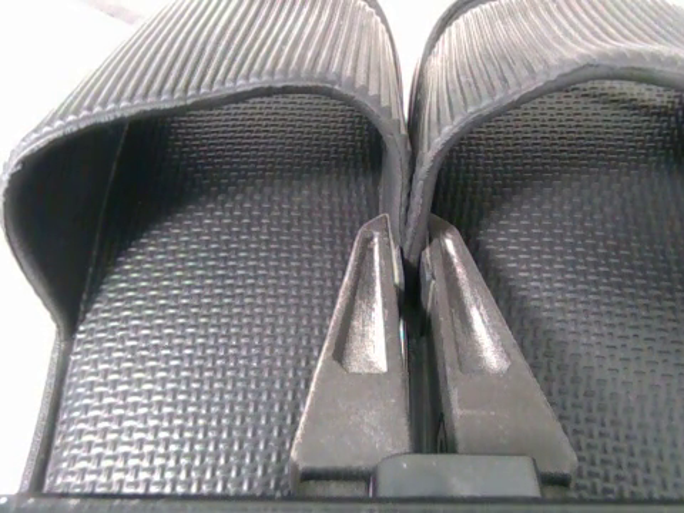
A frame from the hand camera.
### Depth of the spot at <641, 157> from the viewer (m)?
0.131

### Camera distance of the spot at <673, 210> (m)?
0.125

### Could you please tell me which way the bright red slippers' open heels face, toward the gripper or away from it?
Toward the gripper, but they're black.

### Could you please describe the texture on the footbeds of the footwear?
They have a raised, woven-looking pattern of small repeating marks.

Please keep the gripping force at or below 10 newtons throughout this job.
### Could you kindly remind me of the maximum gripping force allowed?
10 newtons

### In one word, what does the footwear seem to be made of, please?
Rubber

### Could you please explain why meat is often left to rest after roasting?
Resting helps the meat hold on to more of its juices when it is sliced.

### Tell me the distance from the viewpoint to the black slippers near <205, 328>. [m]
0.123

